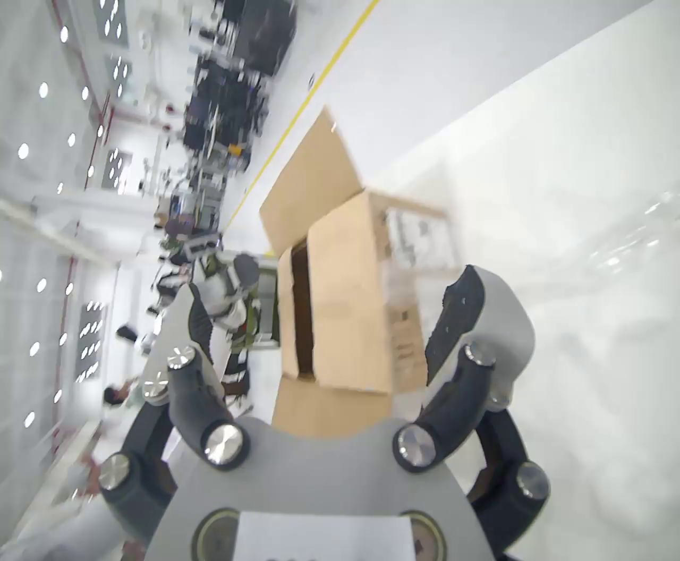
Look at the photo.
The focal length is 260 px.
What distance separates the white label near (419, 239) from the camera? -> It's roughly 0.334 m from the lens.
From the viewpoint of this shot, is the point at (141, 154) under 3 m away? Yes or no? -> no
